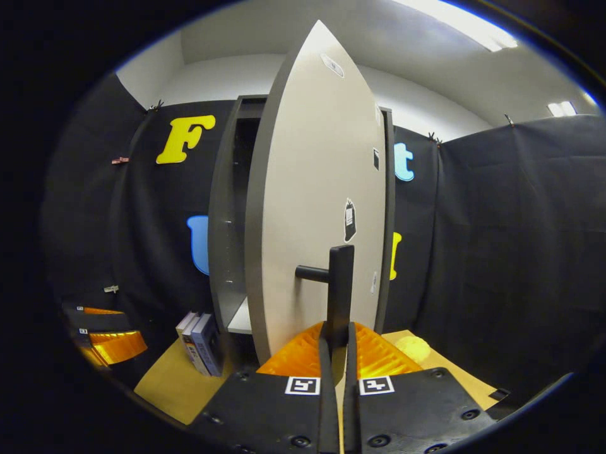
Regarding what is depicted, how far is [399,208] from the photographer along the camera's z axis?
3.192 feet

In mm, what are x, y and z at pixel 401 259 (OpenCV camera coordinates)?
(516, 197, 970)

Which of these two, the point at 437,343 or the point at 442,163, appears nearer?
the point at 437,343

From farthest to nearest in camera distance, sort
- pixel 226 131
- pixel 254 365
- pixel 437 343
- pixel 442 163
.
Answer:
pixel 442 163 → pixel 437 343 → pixel 254 365 → pixel 226 131

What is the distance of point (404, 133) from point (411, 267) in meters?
0.904

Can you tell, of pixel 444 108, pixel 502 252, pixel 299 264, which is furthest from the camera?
pixel 444 108

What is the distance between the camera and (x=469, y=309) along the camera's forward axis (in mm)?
713

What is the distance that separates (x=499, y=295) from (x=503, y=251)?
251mm

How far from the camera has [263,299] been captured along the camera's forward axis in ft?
0.372

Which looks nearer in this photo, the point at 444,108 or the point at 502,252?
the point at 502,252

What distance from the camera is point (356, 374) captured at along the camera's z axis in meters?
0.065

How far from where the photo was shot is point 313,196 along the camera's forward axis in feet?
0.538

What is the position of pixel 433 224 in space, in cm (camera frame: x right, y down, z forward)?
(75.3, -1.9, 100.3)

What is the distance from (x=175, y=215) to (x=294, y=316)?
83.2 cm

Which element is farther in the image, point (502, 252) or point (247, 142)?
point (502, 252)

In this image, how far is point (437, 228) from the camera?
100.7 cm

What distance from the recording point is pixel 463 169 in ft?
2.853

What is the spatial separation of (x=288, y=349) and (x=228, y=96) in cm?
125.7

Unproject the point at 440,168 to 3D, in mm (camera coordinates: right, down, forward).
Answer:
(864, -446, 1029)

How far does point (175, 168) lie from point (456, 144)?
1.570m

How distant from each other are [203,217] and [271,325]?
767 mm

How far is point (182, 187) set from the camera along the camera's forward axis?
0.761 metres

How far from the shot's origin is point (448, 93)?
1.313 m
